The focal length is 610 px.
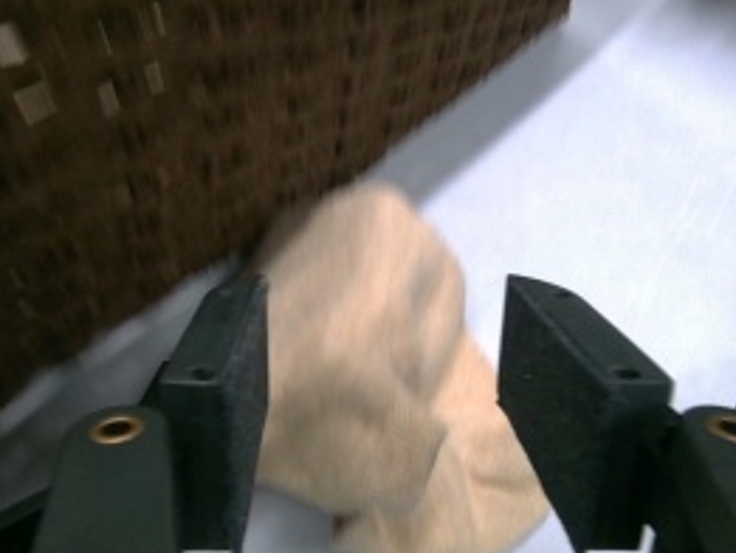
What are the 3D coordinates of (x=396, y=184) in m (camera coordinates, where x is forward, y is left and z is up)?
(0.250, -0.011, 0.037)

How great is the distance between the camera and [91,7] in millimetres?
110

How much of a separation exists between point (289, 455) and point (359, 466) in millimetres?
18

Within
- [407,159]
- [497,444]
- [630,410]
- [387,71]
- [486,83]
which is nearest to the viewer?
[630,410]

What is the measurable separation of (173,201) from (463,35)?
5.89 inches

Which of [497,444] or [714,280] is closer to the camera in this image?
[497,444]

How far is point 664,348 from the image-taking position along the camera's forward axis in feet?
0.728

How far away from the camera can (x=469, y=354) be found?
20.1cm

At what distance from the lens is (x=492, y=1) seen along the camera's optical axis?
0.841 ft

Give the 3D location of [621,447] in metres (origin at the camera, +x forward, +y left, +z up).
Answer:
(0.075, -0.030, -0.020)

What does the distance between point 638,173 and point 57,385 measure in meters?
0.250

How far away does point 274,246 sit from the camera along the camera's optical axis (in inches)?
7.95

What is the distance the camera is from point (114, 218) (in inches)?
5.86

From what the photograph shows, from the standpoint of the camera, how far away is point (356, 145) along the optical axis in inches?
9.26

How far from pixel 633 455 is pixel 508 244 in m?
0.170

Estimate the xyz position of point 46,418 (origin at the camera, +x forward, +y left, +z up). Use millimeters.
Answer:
(165, 91, -40)

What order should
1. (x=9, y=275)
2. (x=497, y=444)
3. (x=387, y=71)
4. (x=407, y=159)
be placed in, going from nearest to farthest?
(x=9, y=275) → (x=497, y=444) → (x=387, y=71) → (x=407, y=159)

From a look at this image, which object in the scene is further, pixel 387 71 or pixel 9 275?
pixel 387 71

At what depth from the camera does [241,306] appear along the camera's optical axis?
0.307ft

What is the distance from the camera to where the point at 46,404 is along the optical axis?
0.547ft

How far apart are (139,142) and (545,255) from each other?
0.521 ft

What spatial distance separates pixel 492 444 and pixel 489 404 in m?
0.013

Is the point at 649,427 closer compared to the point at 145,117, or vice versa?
the point at 649,427
